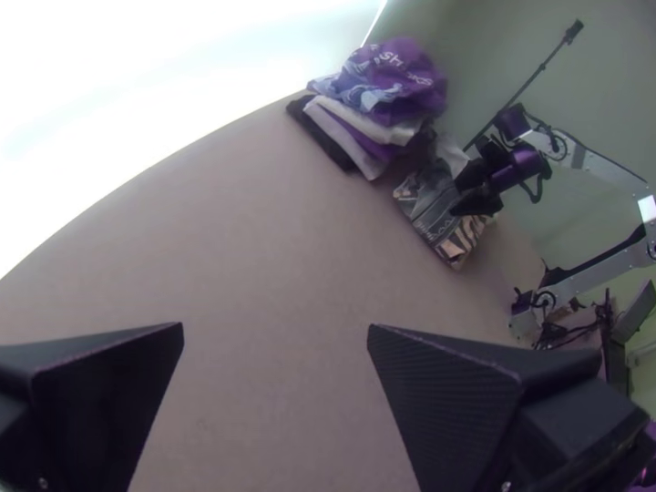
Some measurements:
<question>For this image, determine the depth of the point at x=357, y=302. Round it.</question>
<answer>44 centimetres</answer>
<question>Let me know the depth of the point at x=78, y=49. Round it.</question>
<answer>24 centimetres</answer>
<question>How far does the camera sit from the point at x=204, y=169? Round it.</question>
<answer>44 centimetres</answer>
